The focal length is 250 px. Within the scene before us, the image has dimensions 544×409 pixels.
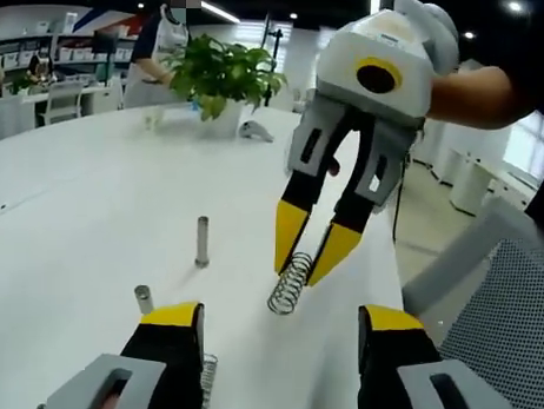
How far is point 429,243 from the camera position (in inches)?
78.62

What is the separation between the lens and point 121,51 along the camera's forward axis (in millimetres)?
3362

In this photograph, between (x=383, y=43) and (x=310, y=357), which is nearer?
(x=383, y=43)

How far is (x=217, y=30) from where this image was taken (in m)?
4.329

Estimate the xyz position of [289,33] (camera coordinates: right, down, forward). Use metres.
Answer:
(0.294, -3.427, 4.160)

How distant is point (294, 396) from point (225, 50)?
32.48 inches

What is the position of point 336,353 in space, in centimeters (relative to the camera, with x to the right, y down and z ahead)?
(5.3, 13.1, 18.5)

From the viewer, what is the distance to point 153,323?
8.5cm

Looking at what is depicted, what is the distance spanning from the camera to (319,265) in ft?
0.507

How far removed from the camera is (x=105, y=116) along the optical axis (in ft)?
2.822

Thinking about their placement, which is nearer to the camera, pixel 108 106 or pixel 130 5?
pixel 108 106

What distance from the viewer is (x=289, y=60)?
4.397m

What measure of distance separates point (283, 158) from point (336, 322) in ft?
1.663

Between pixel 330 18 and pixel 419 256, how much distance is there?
449.6cm

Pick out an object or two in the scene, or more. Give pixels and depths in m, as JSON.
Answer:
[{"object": "potted plant", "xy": [219, 74], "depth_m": 0.658}]

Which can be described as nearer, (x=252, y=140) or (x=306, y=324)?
(x=306, y=324)

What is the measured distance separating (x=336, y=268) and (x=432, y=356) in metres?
0.237

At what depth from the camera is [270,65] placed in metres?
0.740
